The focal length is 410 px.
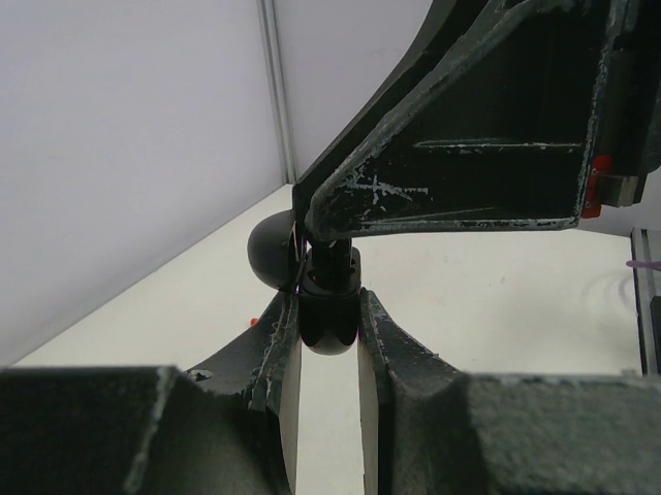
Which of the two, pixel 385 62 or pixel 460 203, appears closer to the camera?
pixel 460 203

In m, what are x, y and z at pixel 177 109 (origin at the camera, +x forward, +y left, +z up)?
(0.703, 0.268, 0.248)

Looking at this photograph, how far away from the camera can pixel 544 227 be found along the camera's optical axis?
123mm

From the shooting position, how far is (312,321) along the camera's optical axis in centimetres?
13.1

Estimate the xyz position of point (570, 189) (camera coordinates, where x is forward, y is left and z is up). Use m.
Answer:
(0.117, -0.070, 0.018)

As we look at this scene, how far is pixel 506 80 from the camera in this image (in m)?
0.109

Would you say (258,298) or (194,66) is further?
(194,66)

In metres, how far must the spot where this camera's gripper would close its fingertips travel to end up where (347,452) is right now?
0.302

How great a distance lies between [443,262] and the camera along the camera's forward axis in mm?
655

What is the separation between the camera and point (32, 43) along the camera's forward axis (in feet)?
1.634

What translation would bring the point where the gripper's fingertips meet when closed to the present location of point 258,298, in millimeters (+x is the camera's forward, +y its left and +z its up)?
(463, 109, -53)

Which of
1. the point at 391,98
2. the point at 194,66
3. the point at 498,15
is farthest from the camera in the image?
the point at 194,66

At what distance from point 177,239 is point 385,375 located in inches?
29.45

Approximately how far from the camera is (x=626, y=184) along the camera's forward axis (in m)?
0.119

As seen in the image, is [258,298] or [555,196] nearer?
[555,196]

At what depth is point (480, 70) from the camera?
0.353 feet

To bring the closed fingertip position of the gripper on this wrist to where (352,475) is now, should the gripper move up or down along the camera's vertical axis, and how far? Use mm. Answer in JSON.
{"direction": "down", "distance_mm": 190}

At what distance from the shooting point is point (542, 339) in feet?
1.631

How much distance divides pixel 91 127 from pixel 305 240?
58.7 centimetres

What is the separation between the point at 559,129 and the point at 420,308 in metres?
0.469

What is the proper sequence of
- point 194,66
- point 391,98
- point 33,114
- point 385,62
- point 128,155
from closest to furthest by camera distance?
point 391,98 < point 33,114 < point 128,155 < point 194,66 < point 385,62

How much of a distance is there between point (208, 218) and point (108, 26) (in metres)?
0.361

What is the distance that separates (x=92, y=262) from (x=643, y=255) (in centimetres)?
86.3

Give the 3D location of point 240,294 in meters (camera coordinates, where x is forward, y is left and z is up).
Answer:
(0.626, 0.140, -0.066)

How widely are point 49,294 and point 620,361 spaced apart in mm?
747

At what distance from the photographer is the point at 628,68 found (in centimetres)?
11.3

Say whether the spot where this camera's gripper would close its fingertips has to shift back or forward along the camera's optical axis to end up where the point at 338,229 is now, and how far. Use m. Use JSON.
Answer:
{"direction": "back", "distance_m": 0.033}
